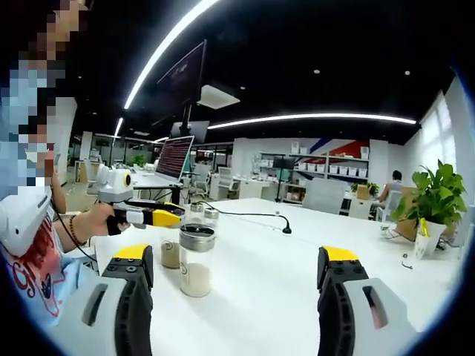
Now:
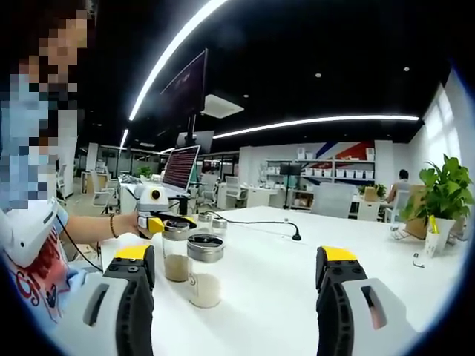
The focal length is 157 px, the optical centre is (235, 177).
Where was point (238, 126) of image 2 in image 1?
[233, 117]
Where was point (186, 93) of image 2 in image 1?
[183, 83]
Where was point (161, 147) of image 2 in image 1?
[155, 136]
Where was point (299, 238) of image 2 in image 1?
[289, 231]
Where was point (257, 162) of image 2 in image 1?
[251, 154]
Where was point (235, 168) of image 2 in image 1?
[228, 159]
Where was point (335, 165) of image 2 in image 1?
[329, 161]
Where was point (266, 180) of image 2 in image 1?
[259, 172]
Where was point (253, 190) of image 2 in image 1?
[245, 182]
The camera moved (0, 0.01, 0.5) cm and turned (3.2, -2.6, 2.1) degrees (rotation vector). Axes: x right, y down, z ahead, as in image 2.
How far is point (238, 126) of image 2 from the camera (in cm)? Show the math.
In image 1: (233, 117)
Lens distortion: small
Corrected for the turn = (233, 117) rotated by (-3.2, 2.6, -2.1) degrees = (238, 127)
Parallax in y = 127 − 126 = 1 px, too small to triangulate
Depth by eye ≈ 476.3 cm
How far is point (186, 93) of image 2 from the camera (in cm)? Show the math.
In image 1: (183, 83)
Lens distortion: too large to triangulate
Depth by eye ≈ 70.1 cm
